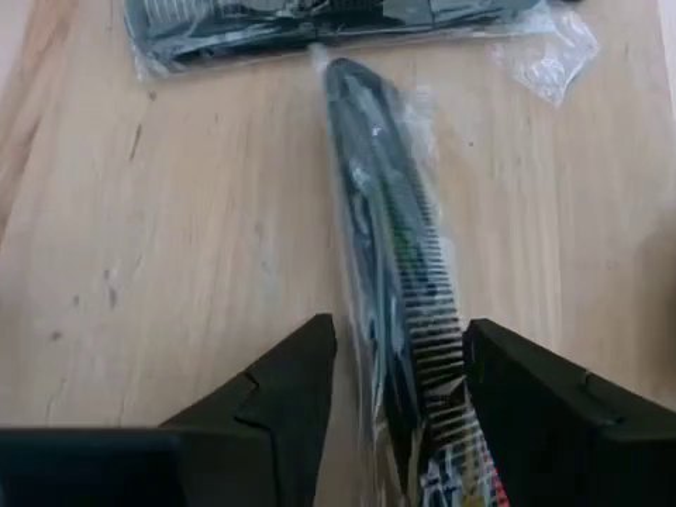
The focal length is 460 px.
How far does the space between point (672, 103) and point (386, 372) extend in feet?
0.341

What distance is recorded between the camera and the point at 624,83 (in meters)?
0.107

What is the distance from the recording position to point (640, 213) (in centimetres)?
10.2

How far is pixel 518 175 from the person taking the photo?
0.322 ft

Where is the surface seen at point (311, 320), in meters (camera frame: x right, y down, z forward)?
(-0.006, 0.015, 0.105)

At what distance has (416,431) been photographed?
0.281ft

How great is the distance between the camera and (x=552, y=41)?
10.6 centimetres

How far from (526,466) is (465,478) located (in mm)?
15

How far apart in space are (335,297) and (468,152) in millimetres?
43

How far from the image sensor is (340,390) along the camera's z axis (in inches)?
3.78

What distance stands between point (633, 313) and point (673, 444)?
6.1 cm

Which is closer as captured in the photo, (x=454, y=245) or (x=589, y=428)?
(x=589, y=428)

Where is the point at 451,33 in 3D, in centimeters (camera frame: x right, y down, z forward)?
(2.6, -5.1, 10.6)

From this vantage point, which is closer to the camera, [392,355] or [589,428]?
[589,428]

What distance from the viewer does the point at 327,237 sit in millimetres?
106

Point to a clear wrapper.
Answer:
[383,211]

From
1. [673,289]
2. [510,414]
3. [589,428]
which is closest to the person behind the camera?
[589,428]

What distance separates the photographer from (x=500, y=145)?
9.9 cm
